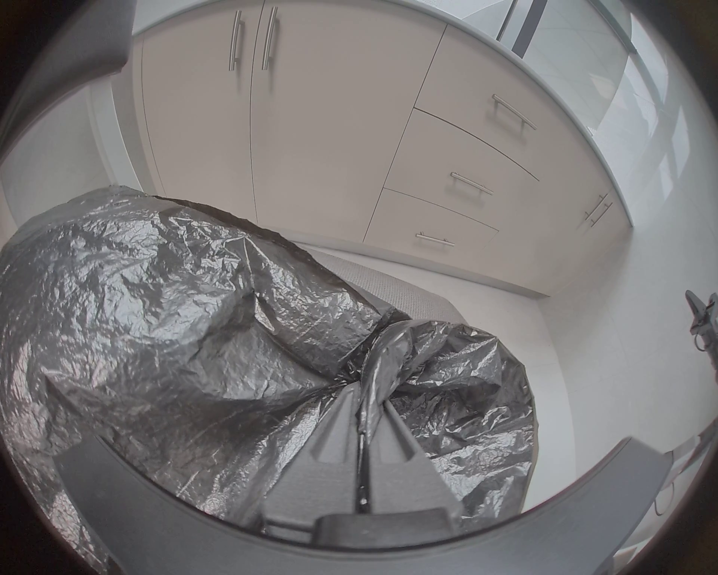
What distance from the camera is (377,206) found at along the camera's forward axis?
1.823ft

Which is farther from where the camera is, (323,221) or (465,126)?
(323,221)

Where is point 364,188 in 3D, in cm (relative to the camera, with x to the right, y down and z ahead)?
(1.4, -28.0, 51.1)

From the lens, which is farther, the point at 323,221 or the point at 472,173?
the point at 323,221

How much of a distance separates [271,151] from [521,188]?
0.73 metres

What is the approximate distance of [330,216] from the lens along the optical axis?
1.937 feet

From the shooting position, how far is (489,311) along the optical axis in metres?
0.83

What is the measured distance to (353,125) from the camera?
37.0 cm

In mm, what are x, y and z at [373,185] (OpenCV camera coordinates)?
(40, -285, 502)

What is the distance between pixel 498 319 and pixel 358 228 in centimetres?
79.0

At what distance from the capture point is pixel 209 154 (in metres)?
0.39

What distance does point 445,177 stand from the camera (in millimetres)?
464

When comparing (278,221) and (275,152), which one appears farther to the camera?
(278,221)

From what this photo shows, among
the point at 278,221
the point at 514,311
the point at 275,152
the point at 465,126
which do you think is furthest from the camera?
the point at 514,311

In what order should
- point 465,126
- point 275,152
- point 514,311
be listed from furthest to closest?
point 514,311 > point 275,152 > point 465,126

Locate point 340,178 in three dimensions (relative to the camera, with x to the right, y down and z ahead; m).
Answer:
(-0.051, -0.299, 0.487)

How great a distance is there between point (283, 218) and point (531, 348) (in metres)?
1.29

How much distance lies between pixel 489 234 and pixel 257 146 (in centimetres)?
78.5

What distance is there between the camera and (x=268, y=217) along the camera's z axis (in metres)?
0.59

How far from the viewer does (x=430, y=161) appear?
433mm

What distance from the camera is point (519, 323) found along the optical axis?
85.2 centimetres

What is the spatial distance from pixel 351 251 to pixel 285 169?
0.42m

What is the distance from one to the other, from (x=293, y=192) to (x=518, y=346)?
3.765ft
